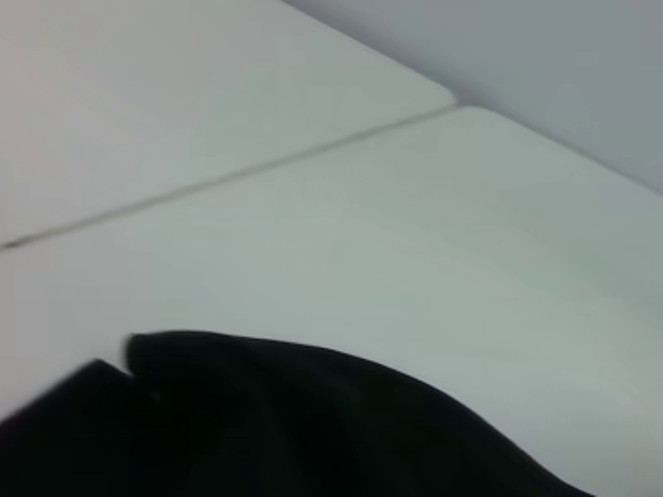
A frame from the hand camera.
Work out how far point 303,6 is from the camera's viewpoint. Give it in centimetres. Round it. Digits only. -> 90
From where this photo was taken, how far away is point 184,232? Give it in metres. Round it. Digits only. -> 0.51
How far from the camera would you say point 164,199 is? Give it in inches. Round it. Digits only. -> 21
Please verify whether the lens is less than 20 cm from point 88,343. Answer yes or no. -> no
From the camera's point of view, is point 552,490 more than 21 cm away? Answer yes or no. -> yes
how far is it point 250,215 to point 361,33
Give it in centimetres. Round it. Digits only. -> 37
